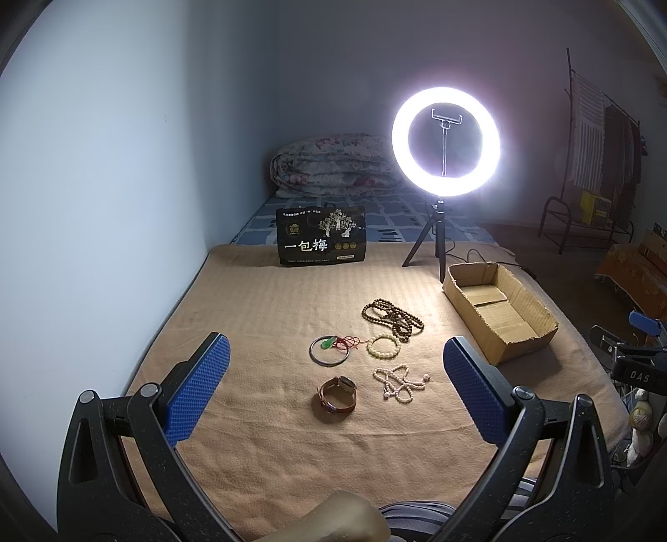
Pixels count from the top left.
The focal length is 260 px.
The spot at pixel (445, 375) is at a depth of 37 centimeters.
The spot at pixel (143, 150) is at a depth of 39 centimeters.
The spot at pixel (170, 281) is at a depth of 52 centimeters.
The spot at pixel (307, 141) is at a depth of 122 centimeters.
The spot at pixel (354, 74) is at a depth of 137 centimeters.
The spot at pixel (426, 239) is at a depth of 86 centimeters.
